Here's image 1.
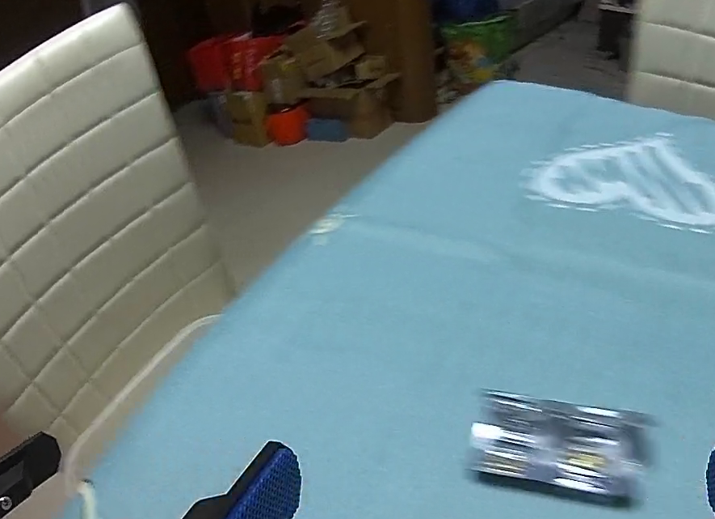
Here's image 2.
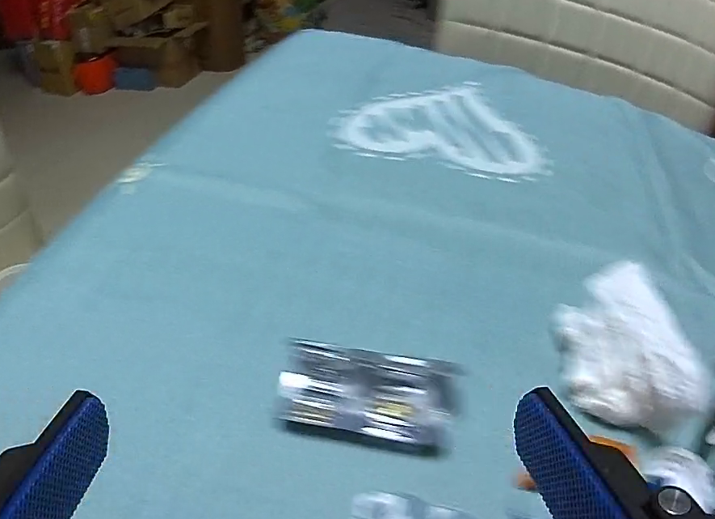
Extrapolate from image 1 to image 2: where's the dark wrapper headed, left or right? left
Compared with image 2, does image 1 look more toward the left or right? left
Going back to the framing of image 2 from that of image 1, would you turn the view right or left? right
